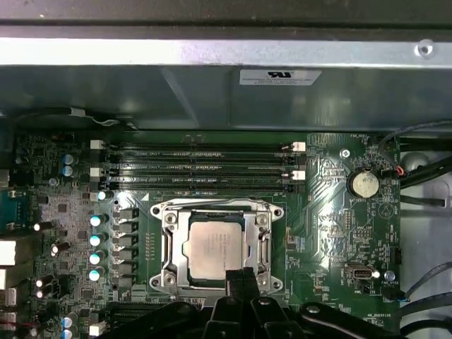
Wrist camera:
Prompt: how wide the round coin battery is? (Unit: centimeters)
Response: For the round coin battery, the width is 2.4 cm.

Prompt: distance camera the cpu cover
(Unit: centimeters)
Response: Relative to the camera, the cpu cover sits at a depth of 21.1 cm.

